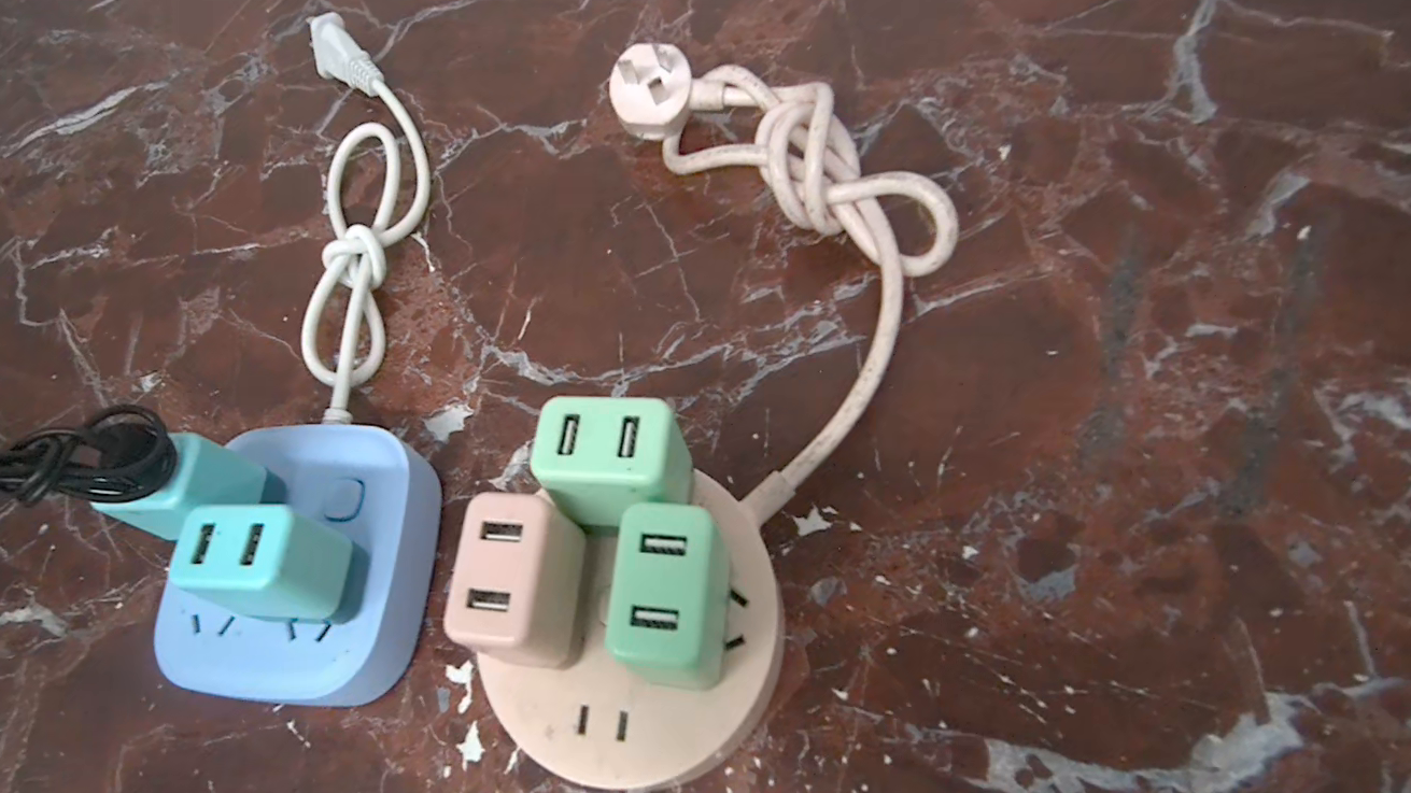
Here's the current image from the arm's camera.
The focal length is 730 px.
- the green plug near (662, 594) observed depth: 18.6 cm.
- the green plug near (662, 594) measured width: 3.0 cm.
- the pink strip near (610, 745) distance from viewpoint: 21.9 cm.
